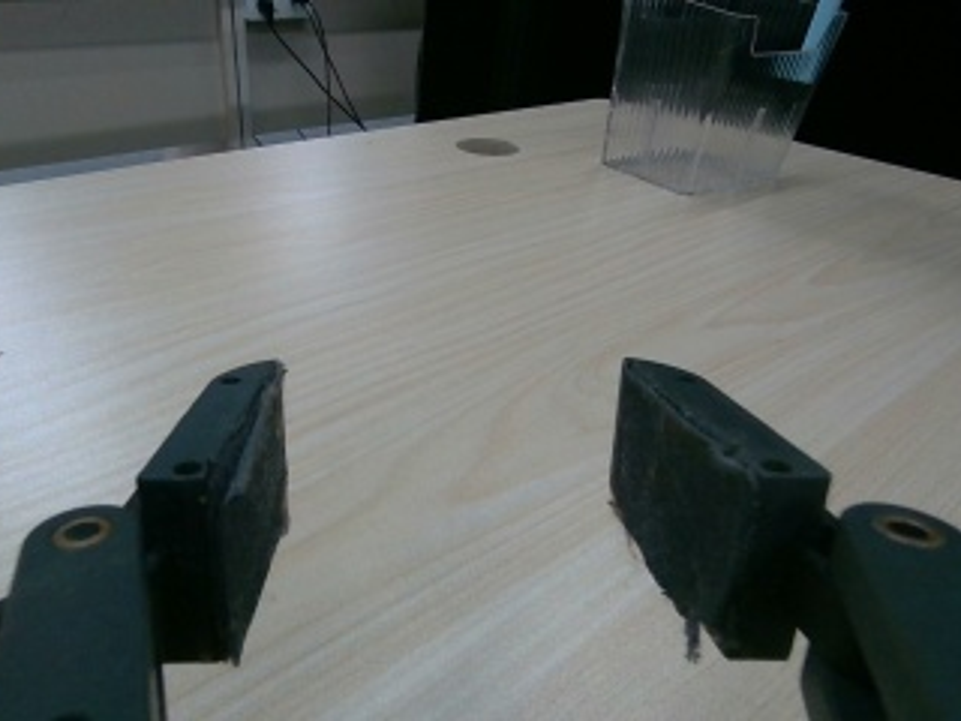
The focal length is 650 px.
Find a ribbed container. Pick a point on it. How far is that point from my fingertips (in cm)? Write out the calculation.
Where the fingertips would meet: pixel (455, 404), depth ≈ 11.4 cm
Ribbed container: pixel (719, 61), depth ≈ 37.1 cm
Forward = object depth - fingertip depth = 37.1 - 11.4 = 25.7 cm
Right of the fingertips ≈ 17.3 cm
Down from the fingertips ≈ -17.9 cm
Straight-line distance = √(forward² + right² + down²) = √(25.7² + 17.3² + (-17.9)²) = 35.8 cm
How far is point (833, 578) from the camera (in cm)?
6.4
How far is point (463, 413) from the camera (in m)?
0.223
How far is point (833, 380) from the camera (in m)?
0.249
